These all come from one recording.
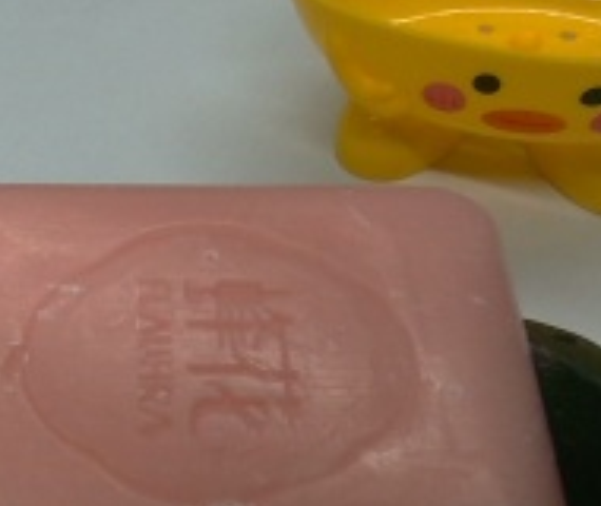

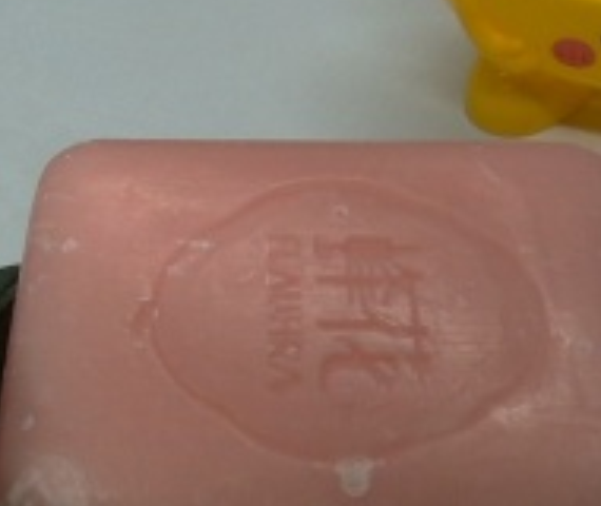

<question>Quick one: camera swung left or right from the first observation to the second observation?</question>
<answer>left</answer>
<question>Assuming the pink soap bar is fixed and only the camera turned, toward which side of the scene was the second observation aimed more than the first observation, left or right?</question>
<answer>left</answer>
